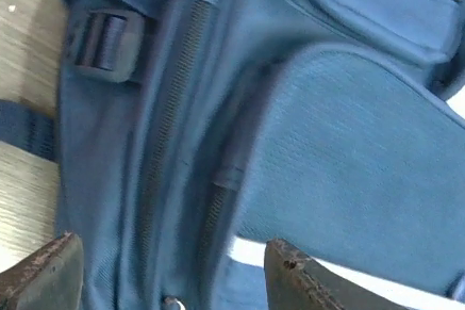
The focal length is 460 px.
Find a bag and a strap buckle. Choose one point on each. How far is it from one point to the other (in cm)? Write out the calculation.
Bag: at (275, 51), depth: about 19.6 cm
Strap buckle: at (105, 35), depth: about 21.2 cm
Difference across the image: about 7.6 cm
Depth difference = 21.2 - 19.6 = 1.6 cm
Straight-line distance = sqrt(difference across the image^2 + depth difference^2) = sqrt(7.6^2 + 1.6^2) = 7.8 cm
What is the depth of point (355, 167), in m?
0.21
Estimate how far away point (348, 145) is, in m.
0.21
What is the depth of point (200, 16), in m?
0.19
